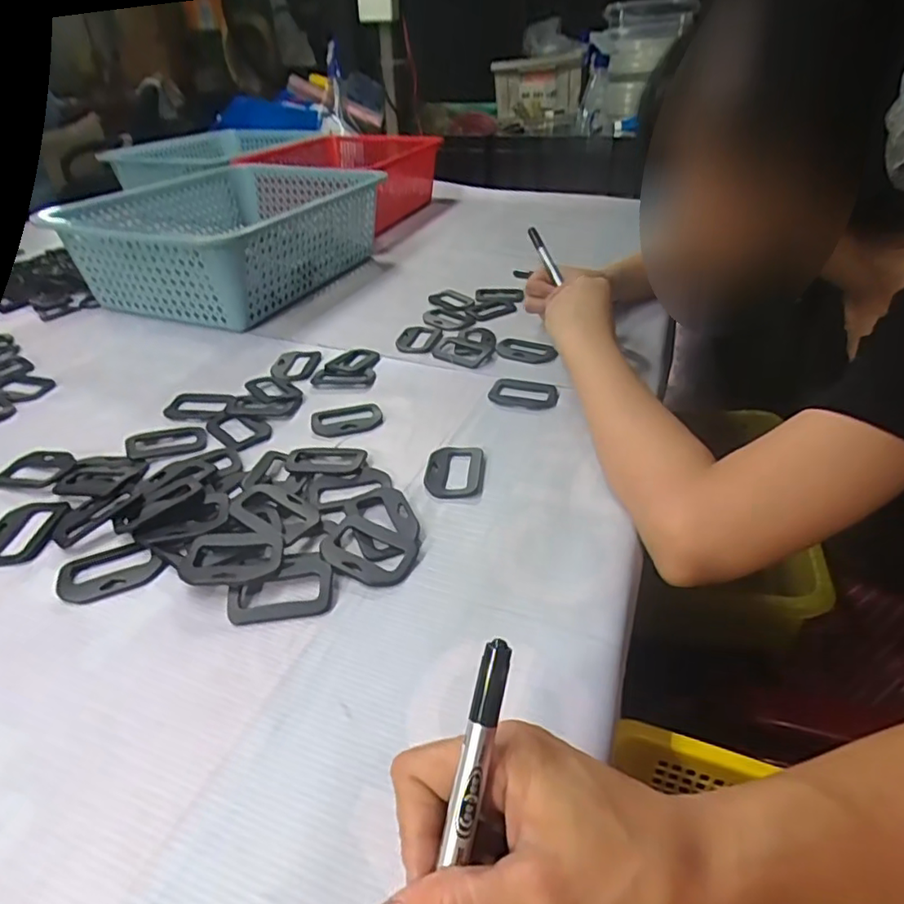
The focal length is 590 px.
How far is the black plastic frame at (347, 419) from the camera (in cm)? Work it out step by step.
Edges: (311, 427), (383, 415)
Actual size ≈ 6.4 cm
Apparent size = √((383 - 311)² + (427 - 415)²) = 73 px
Distance = focal length · actual size / apparent size = 590 · 6.4 / 73 = 51.7 cm
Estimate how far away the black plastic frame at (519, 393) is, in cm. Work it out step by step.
Edges: (489, 390), (558, 399)
Actual size ≈ 6.4 cm
Apparent size = √((558 - 489)² + (399 - 390)²) = 70 px
Distance = focal length · actual size / apparent size = 590 · 6.4 / 70 = 53.9 cm
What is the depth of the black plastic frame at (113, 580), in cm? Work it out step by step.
Edges: (55, 593), (162, 559)
Actual size ≈ 7.1 cm
Apparent size = √((162 - 55)² + (593 - 559)²) = 112 px
Distance = focal length · actual size / apparent size = 590 · 7.1 / 112 = 37.4 cm
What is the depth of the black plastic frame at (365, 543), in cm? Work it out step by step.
Edges: (327, 535), (409, 574)
Actual size ≈ 5.9 cm
Apparent size = √((409 - 327)² + (574 - 535)²) = 91 px
Distance = focal length · actual size / apparent size = 590 · 5.9 / 91 = 38.3 cm
